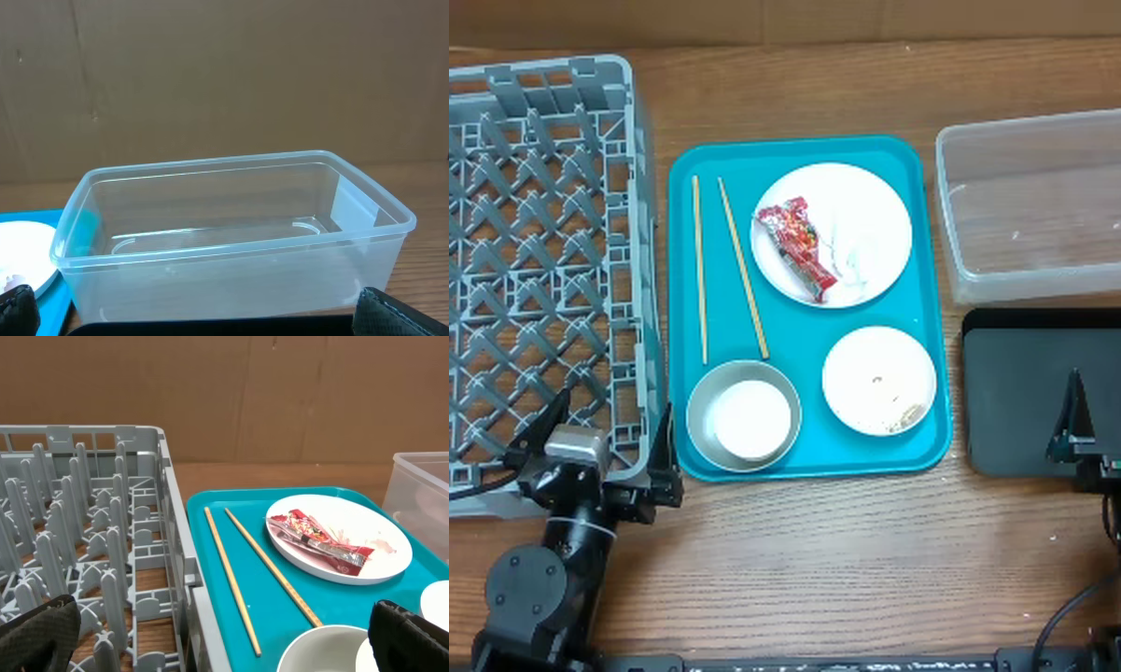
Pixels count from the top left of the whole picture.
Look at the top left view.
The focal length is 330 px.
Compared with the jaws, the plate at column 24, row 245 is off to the left.
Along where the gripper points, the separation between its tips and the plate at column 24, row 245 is 273 mm.
